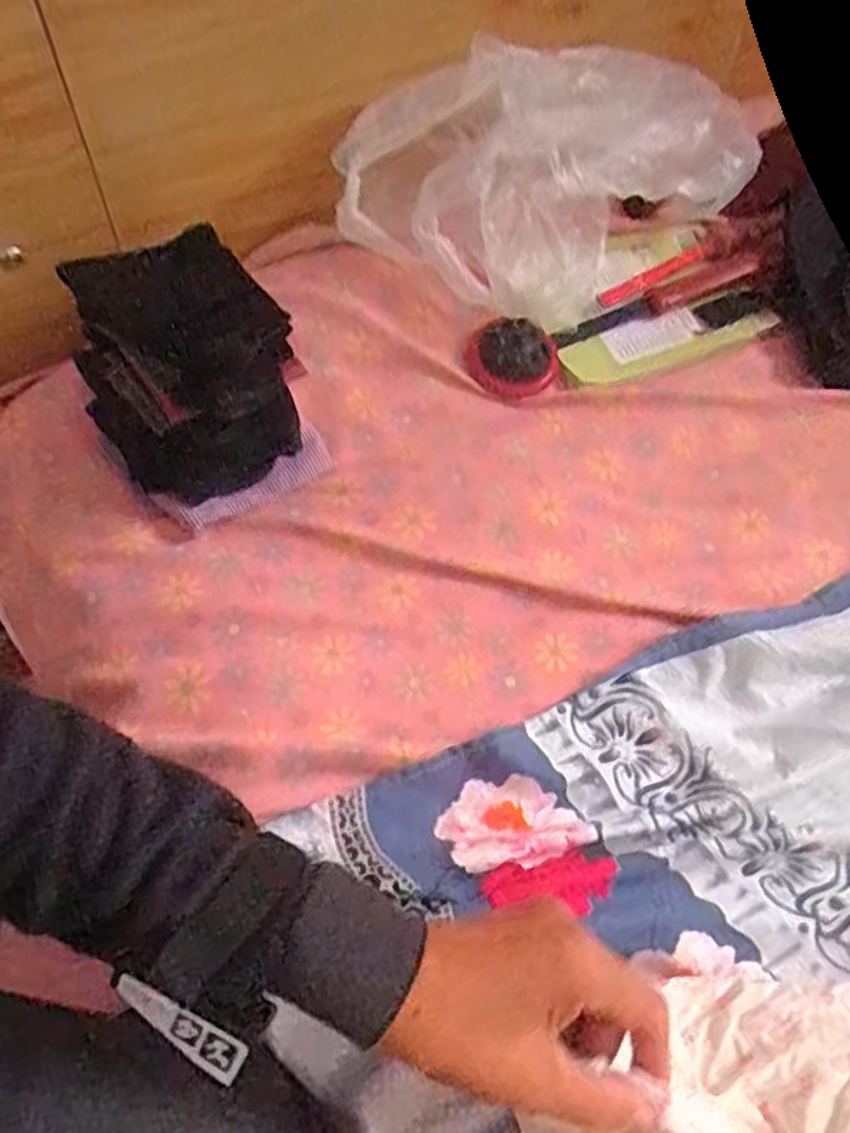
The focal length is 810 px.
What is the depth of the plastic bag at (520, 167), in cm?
62.7
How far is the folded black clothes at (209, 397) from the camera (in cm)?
55.9
